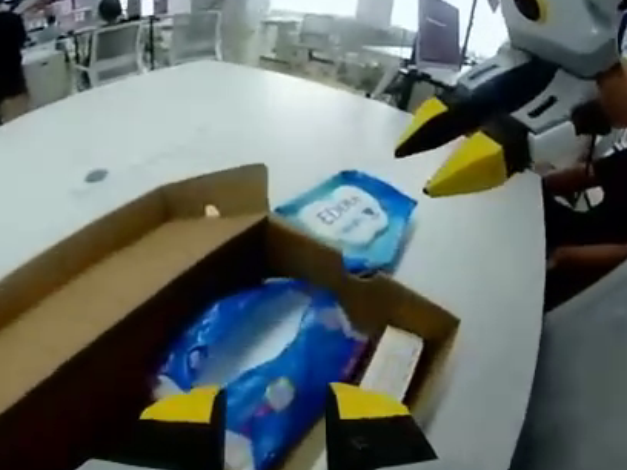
Along the viewing direction, how far away is the spot at <159, 286>? Round it. Don't use digits.

Seventeen centimetres.

Work out how far the shoe box at <36, 341> is from the camera's viewpoint. Round it. Don't use digits.

Fifteen centimetres.

how far behind the blue pack at <268, 367>, depth-wise, is the spot at <116, 43>? Round it. Don't use digits.

One hundred sixty-nine centimetres.

depth from camera for the spot at <20, 220>
Round it. Don't use digits.

Thirty centimetres.

Does the spot at <160, 358> or the spot at <260, 28> sit farther from the camera?

The spot at <260, 28>.

Need depth of the spot at <480, 449> from the camera. Round it. Don't use digits.

Nineteen centimetres.

